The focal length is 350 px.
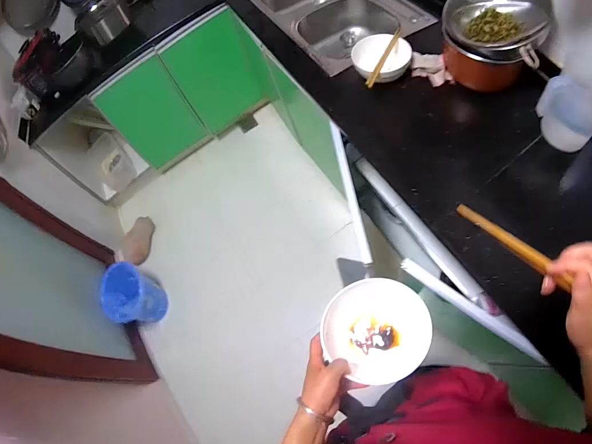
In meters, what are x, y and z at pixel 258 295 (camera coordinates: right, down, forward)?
(-0.163, 0.307, 1.444)

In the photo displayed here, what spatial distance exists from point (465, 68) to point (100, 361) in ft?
5.791

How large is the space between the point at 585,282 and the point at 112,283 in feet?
5.192

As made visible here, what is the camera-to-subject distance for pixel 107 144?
66.44 inches

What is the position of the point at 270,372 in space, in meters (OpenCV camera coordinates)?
(-0.123, 0.599, 1.308)

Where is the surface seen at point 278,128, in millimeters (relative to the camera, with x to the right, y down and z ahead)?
(-98, -489, 1812)

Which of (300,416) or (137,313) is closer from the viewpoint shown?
(300,416)

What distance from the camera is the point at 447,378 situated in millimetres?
503

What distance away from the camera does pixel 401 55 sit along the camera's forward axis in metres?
0.791

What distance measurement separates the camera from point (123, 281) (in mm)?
1393

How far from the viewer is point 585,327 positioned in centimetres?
23.4

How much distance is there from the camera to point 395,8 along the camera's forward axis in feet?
3.148

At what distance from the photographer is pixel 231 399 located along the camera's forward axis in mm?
1294

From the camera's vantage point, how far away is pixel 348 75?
34.31 inches

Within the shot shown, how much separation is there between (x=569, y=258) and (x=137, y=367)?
1652mm

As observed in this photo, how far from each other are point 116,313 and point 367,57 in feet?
4.518

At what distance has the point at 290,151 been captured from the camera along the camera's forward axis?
5.788 feet

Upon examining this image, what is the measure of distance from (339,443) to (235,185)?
143.4cm

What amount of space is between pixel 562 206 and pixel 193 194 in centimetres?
161.0
